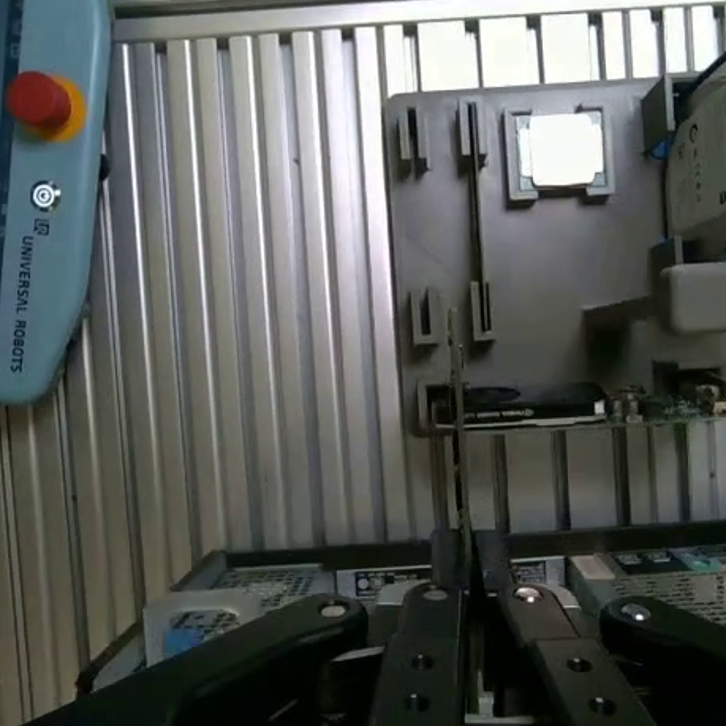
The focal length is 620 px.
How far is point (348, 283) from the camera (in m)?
0.399
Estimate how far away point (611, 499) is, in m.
0.405
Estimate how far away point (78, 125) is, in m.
0.354
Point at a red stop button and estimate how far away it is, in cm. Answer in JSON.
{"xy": [37, 100], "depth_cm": 33.8}
